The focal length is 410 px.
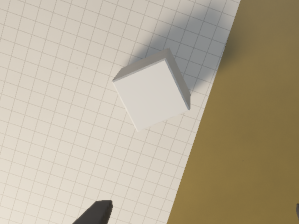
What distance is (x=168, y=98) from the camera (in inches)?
11.05

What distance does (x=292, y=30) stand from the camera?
0.966ft

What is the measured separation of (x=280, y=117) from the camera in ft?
1.044

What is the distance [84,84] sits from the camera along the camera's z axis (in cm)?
32.7

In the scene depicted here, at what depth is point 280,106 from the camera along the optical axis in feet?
1.034

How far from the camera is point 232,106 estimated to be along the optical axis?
1.048 ft

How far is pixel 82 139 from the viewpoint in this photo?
34.3 centimetres

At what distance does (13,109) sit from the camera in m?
0.340
